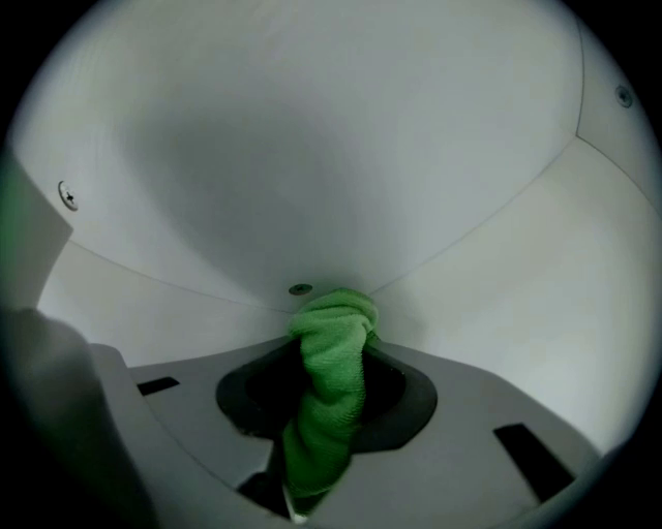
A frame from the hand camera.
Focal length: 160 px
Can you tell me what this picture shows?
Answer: A wide-angle view shows a bunched green cloth over a dark fitting on a grey surface, surrounded by pale panels with screws.
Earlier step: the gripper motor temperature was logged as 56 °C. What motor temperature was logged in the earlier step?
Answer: 56 °C
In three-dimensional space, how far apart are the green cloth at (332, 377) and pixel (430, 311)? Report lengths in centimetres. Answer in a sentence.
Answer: The estimated distance from pixel (430, 311) to the green cloth at (332, 377) is 7.9 cm.
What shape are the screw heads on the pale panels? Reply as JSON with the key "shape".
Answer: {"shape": "round"}
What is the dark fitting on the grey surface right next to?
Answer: It is right next to a rolled or bunched green cloth.
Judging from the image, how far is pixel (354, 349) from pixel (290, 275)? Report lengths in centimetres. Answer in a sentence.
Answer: The distance from pixel (354, 349) to pixel (290, 275) is 5.9 cm.
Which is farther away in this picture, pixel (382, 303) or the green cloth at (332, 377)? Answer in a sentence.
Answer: Measured from the camera, the farther of pixel (382, 303) and the green cloth at (332, 377) is pixel (382, 303).
